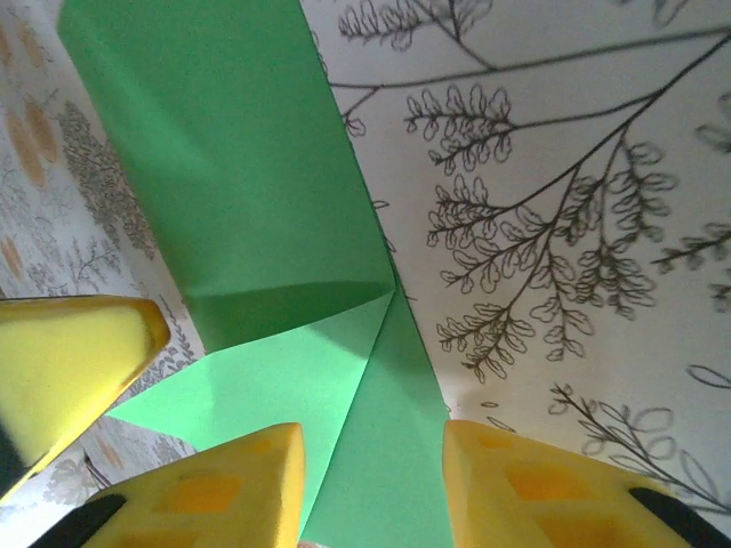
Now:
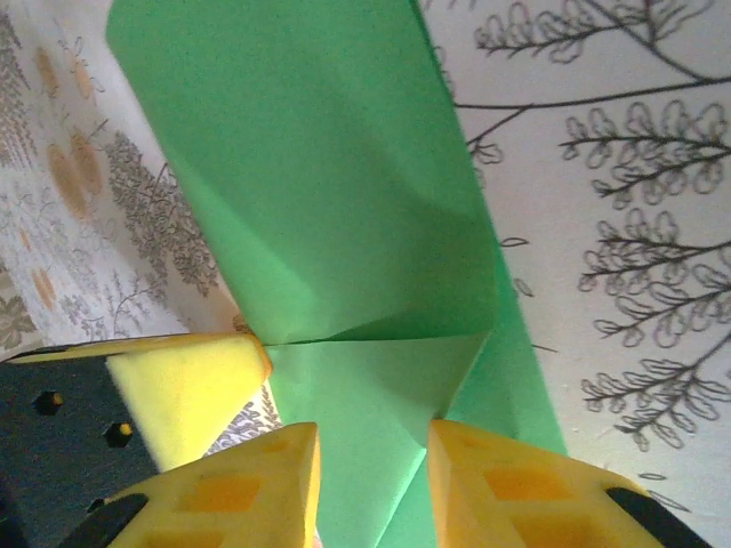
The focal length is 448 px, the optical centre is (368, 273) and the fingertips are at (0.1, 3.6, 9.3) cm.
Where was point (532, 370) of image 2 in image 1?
[409, 319]
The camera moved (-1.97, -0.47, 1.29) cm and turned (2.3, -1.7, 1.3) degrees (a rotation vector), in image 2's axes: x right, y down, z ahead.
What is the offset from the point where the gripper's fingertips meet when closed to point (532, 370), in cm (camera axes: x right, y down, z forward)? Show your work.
Same point in image 1: (409, 319)
Lens distortion: small
Corrected for the turn = (409, 319) rotated by (-2.3, 1.7, -1.3) degrees = (424, 336)
Disparity in x = 424 - 532 = -108 px
Pixels from centre = 424 - 368 = 56 px
Depth = (focal length * move right - pixels from centre * move ahead) / disparity = (448 * (-1.97) - 56 * 1.29) / (-108) = (-882.56 - 72.24) / (-108) = -954.8 / (-108) = 8.8 cm
Right of the camera = (x - centre x) * depth / focal length = (532 - 368) * 8.8 / 448 = 3.2 cm
Down from the camera = (y - centre y) * depth / focal length = (370 - 273) * 8.8 / 448 = 1.9 cm
From the fingertips = (right, down, depth) - fingertips = (3.2, 1.9, 8.8) - (0.1, 3.6, 9.3) = (3.1, -1.7, -0.5) cm
Would closing now pinch that exact spot? maybe
